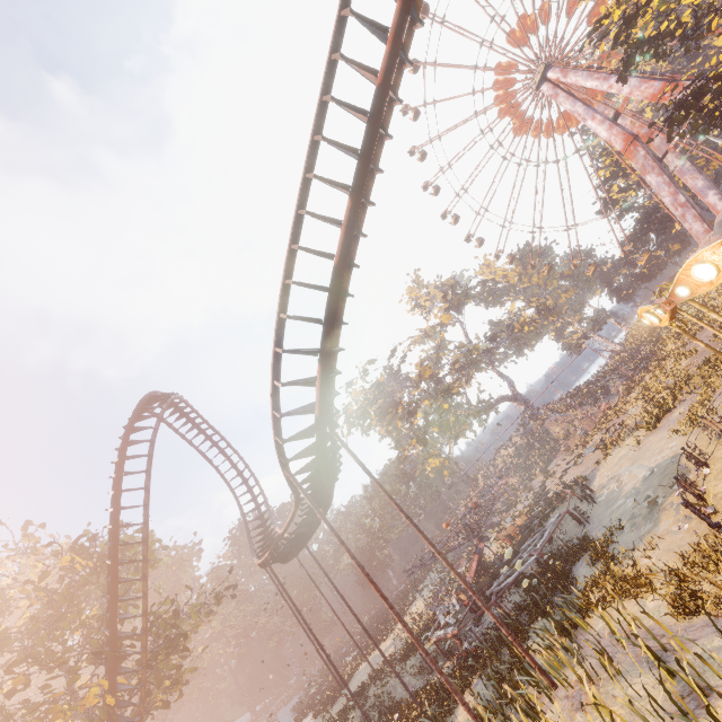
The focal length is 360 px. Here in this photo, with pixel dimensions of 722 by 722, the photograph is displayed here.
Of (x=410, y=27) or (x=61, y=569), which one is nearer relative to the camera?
(x=410, y=27)

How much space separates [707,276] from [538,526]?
1921 cm

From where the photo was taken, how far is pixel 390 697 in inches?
799

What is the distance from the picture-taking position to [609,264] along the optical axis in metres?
67.4

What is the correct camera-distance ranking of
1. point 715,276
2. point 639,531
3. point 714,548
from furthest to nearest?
point 639,531 > point 714,548 > point 715,276

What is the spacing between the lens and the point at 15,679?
17.0 m

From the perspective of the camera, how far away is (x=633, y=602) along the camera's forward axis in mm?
10469

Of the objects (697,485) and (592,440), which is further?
(592,440)

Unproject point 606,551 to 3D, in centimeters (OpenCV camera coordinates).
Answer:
(921, 714, 1355)

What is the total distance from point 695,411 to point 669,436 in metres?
1.83

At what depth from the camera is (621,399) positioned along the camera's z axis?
36.3 metres

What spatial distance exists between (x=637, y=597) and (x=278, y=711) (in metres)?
80.8

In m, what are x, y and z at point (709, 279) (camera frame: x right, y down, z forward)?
(6.36, -1.49, 6.60)

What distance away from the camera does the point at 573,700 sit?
26.9ft

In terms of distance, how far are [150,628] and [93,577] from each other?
16.3 feet

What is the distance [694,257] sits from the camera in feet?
21.7

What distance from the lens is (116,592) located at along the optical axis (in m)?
18.3

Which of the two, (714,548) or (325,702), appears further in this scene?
(325,702)

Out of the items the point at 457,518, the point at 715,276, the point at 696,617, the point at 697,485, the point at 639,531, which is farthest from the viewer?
the point at 457,518

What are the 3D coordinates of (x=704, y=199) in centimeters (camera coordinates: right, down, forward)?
(3506, -1652, 3684)

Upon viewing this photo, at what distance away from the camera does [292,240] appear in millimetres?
9742

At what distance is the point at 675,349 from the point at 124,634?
142 feet

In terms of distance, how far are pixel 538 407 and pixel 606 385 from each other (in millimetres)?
9306
